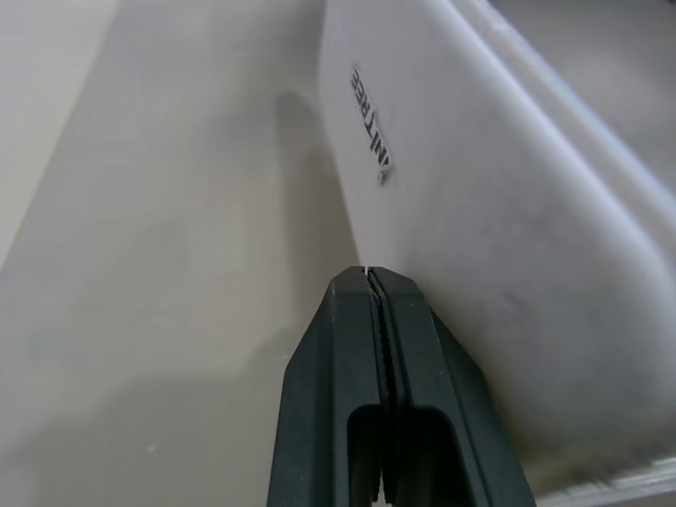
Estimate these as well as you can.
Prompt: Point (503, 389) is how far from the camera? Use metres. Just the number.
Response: 0.069

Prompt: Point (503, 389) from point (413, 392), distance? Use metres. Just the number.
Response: 0.019

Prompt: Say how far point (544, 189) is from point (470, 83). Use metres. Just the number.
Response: 0.025

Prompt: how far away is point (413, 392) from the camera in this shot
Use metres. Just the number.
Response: 0.060

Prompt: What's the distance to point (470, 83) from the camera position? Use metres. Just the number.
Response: 0.074

